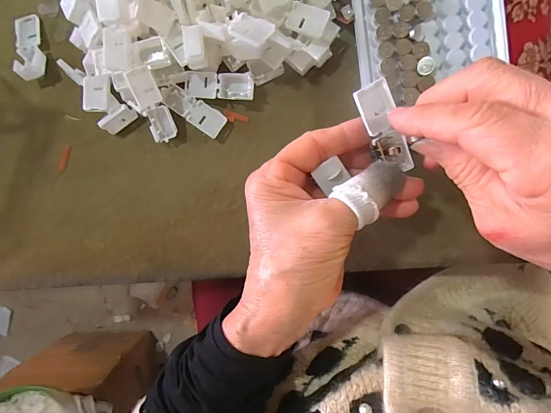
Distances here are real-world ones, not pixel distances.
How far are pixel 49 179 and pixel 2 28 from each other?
0.147 m

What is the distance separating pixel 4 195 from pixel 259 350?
26.6 centimetres

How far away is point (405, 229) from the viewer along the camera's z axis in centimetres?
27.0

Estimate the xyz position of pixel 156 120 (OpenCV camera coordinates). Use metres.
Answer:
(-0.098, -0.070, 0.273)

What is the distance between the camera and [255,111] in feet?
0.900

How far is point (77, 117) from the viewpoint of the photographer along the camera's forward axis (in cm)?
28.9

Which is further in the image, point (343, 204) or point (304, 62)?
point (304, 62)

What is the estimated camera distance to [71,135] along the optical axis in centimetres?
28.9

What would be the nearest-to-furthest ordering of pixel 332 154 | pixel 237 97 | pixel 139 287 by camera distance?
pixel 332 154 → pixel 237 97 → pixel 139 287

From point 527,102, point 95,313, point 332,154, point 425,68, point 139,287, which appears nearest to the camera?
point 527,102

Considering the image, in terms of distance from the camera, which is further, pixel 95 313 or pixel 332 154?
pixel 95 313

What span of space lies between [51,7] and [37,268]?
232 millimetres

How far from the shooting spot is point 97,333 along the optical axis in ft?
3.431

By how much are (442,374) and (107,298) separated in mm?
1094

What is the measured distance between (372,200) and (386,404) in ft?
0.387

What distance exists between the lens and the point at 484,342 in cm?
27.5

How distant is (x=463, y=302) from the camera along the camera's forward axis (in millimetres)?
325

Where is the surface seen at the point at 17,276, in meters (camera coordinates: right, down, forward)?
(-0.233, 0.063, 0.291)

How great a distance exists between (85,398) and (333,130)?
2.257ft

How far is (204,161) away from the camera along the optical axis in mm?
278

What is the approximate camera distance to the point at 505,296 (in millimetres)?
330

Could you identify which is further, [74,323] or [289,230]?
[74,323]

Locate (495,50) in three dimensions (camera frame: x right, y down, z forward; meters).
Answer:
(0.150, -0.107, 0.240)
